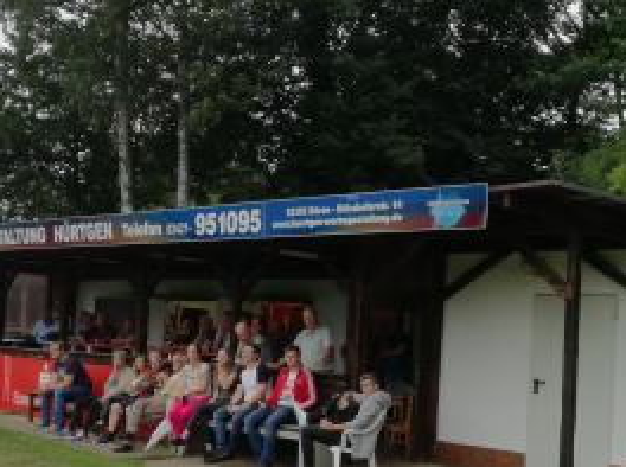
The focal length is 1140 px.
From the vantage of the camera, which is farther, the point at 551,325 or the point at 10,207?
the point at 10,207

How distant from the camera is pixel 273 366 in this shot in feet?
42.3

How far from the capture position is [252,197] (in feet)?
81.4

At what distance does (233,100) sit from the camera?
23679mm

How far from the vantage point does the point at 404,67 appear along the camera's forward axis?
25.5 metres

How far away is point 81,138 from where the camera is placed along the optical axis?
1238 inches

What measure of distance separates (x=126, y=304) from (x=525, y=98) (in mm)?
11973

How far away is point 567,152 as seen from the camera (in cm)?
2379

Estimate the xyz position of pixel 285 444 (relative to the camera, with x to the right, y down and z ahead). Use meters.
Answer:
(-0.31, 2.37, 12.65)

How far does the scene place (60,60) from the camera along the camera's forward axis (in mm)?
25731

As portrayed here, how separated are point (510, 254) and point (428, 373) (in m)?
1.72

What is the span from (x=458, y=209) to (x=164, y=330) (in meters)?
9.08

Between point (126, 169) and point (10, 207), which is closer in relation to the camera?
point (126, 169)

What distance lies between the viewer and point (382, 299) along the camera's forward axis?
1325 cm

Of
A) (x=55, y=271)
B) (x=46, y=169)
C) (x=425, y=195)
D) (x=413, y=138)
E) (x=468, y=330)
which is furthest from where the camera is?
(x=46, y=169)

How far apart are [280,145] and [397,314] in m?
12.8

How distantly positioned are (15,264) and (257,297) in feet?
18.8

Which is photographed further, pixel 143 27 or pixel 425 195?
pixel 143 27

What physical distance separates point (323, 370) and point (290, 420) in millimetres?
1504

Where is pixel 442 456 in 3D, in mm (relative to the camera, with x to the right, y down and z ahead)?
(1471, 2540, 12902)

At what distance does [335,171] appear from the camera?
24.5 metres

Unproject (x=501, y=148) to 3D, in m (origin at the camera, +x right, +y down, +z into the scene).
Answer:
(4.13, -1.85, 25.50)

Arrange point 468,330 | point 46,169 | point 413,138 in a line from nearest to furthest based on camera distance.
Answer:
point 468,330
point 413,138
point 46,169
